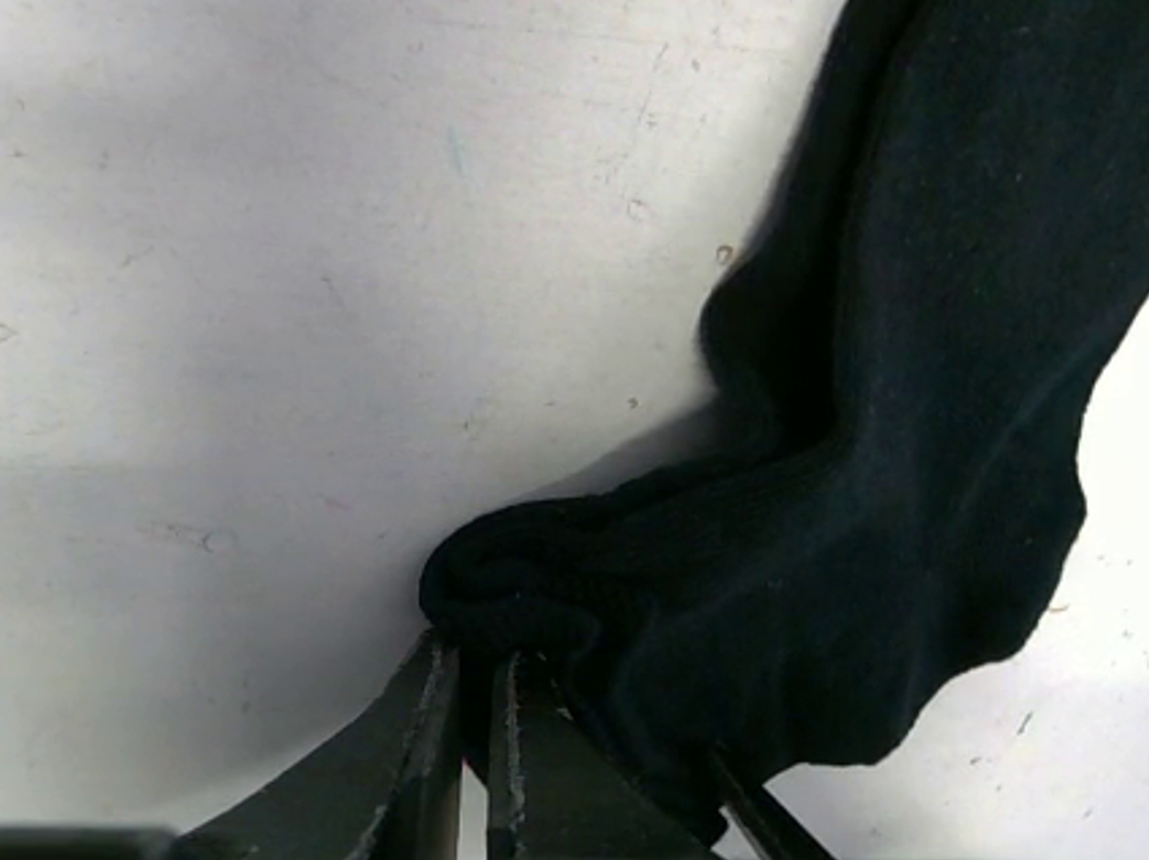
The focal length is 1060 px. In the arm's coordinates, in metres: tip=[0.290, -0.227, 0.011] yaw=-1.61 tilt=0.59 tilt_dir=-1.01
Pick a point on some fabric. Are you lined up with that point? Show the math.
Fabric: pixel (1058, 52)
Going straight down, the gripper lands at: (466, 638)
Error right in the image: about 0.086 m
Error up in the image: about 0.074 m
Image right, in the arm's axes = (cos(yaw), sin(yaw)) = (cos(-1.61), sin(-1.61)) = (-0.039, -0.999)
Image up, in the arm's axes = (-sin(yaw), cos(yaw)) = (0.999, -0.039)
Move = error right * image right + error up * image up = 0.086 * (-0.039, -0.999) + 0.074 * (0.999, -0.039) = (0.071, -0.089) m
New position = tip + move = (0.290, -0.227) + (0.071, -0.089) = (0.361, -0.316) m
Length of the move = sqrt(0.071^2 + (-0.089)^2) = 0.114 m
Lined up (within 0.02 m)? 0.114 >= 0.02, so no
